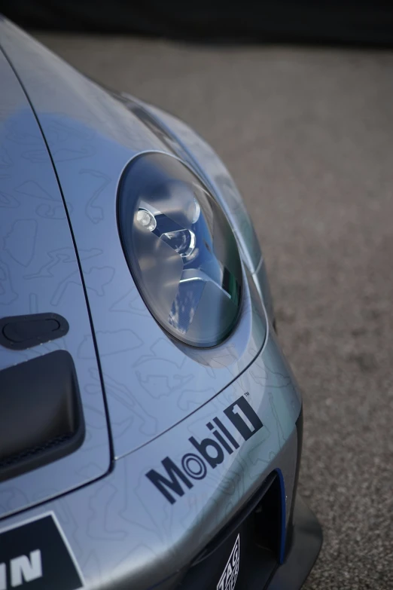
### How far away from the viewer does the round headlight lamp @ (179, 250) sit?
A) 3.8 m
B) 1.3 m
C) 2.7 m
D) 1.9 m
B)

